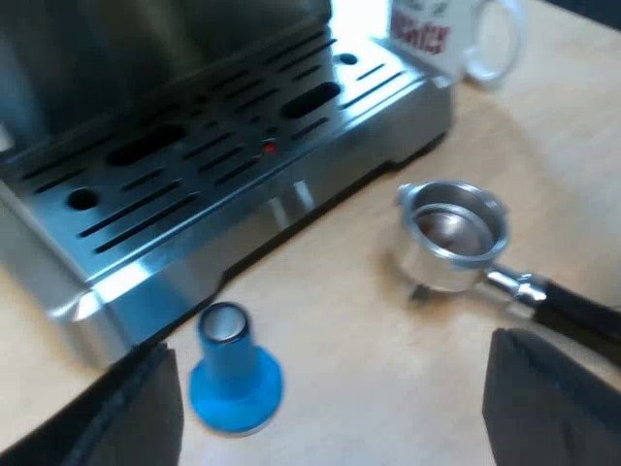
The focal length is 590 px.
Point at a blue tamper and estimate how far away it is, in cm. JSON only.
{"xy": [233, 374], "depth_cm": 28.1}
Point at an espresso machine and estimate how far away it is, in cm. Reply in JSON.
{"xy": [223, 165], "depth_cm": 36.0}
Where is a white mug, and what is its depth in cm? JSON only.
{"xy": [456, 34], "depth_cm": 48.5}
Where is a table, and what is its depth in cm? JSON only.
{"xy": [369, 340], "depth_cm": 34.7}
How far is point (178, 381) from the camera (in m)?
0.119
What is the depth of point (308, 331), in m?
0.349
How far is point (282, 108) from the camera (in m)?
0.403
